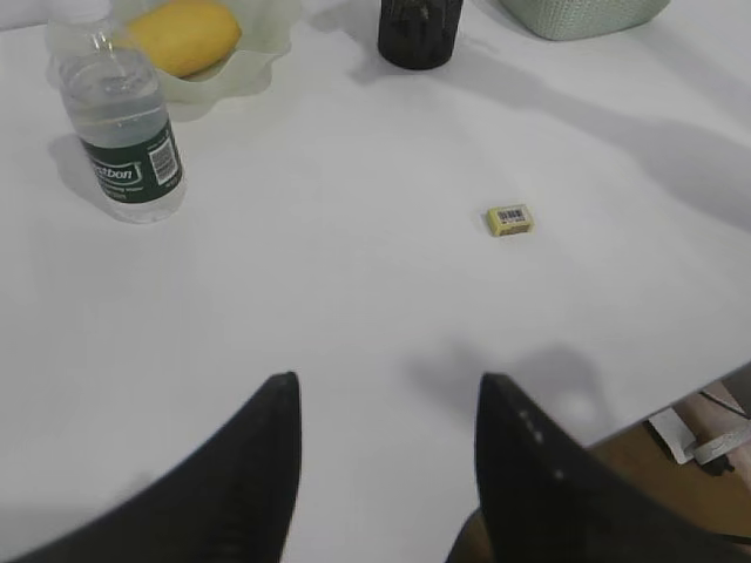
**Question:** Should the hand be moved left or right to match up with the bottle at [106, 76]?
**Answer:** left

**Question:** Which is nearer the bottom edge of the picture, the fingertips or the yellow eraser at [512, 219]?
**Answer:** the fingertips

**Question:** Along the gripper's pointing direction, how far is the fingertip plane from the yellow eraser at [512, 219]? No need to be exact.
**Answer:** 33 cm

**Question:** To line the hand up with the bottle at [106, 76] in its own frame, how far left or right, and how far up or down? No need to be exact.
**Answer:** left by 16 cm and up by 5 cm

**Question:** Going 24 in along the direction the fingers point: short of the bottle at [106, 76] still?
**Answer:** nope

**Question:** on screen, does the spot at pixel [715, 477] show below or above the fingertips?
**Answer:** below

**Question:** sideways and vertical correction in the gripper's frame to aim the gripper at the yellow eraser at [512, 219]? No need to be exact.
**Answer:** right by 10 cm and down by 6 cm

